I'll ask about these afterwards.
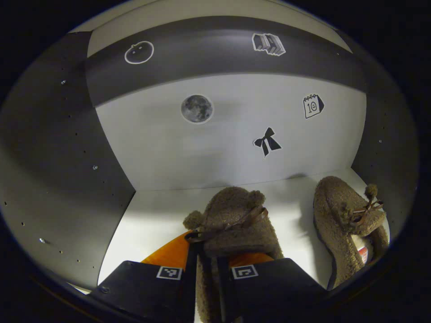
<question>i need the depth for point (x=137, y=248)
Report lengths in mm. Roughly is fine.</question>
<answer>143mm</answer>
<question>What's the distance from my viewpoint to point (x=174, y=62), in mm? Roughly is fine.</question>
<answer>131mm</answer>
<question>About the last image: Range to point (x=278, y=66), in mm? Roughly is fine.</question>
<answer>133mm</answer>
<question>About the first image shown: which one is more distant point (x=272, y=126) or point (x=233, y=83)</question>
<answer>point (x=272, y=126)</answer>
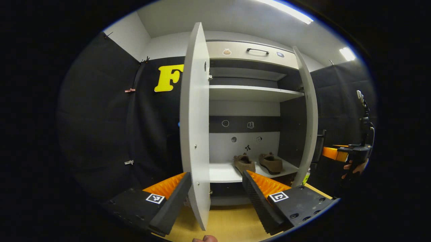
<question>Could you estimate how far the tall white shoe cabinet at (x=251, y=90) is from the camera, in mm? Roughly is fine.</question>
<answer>424mm</answer>
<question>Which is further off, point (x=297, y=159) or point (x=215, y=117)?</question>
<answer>point (x=215, y=117)</answer>
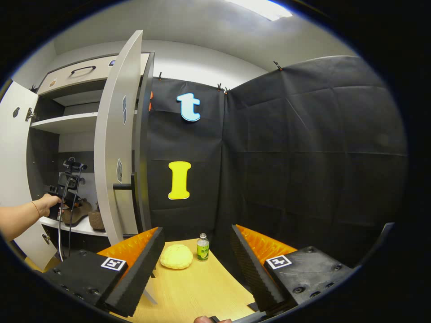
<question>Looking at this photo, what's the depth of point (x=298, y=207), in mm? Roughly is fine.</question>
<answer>642mm</answer>
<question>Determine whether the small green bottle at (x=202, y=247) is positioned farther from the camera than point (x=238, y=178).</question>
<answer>nope</answer>
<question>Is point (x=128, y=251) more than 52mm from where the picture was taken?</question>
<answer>yep</answer>
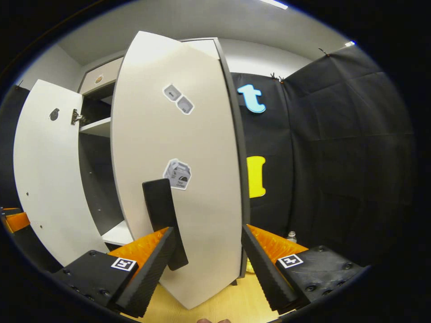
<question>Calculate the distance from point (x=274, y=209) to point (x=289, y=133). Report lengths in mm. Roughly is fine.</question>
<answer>722mm</answer>
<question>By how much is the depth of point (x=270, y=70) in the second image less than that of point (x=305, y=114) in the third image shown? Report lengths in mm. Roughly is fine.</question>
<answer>138mm</answer>
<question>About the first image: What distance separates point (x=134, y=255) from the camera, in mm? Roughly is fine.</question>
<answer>130mm</answer>
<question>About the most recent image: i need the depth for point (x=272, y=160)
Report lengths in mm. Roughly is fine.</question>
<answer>1052mm</answer>
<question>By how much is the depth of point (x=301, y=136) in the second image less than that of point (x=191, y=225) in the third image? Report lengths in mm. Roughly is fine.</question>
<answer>730mm</answer>
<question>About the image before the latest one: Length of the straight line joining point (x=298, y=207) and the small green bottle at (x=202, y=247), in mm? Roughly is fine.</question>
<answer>549mm</answer>
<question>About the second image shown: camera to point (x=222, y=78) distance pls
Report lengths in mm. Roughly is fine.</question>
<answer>654mm</answer>
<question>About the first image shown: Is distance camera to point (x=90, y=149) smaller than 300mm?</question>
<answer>yep</answer>
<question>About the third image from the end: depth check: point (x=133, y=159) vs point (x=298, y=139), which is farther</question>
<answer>point (x=133, y=159)</answer>
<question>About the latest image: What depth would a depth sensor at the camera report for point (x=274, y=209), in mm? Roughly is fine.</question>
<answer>1073mm</answer>
